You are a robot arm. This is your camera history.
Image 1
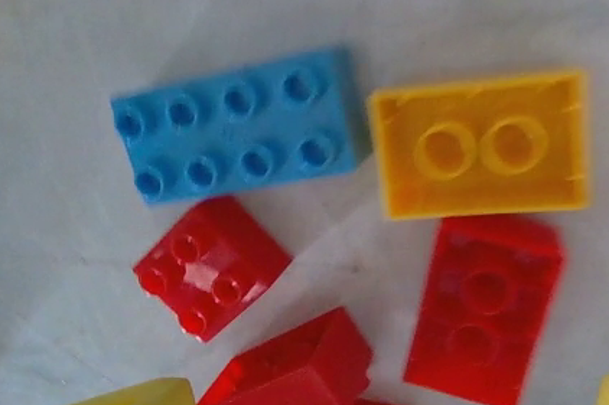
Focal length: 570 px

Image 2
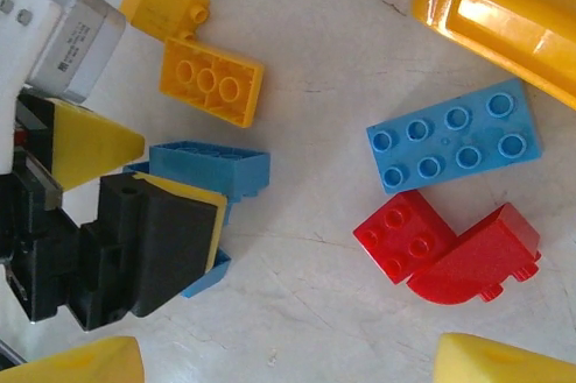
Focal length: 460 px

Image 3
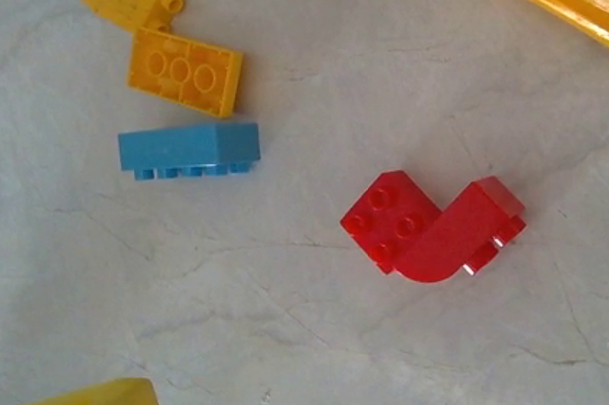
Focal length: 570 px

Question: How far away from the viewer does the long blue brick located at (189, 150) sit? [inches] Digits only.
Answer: 10.4

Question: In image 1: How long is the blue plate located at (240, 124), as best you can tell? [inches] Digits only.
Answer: 2.6

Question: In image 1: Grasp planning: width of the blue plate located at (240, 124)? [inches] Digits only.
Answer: 1.2

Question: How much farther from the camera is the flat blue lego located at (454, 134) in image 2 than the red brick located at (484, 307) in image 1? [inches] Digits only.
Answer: 1.7

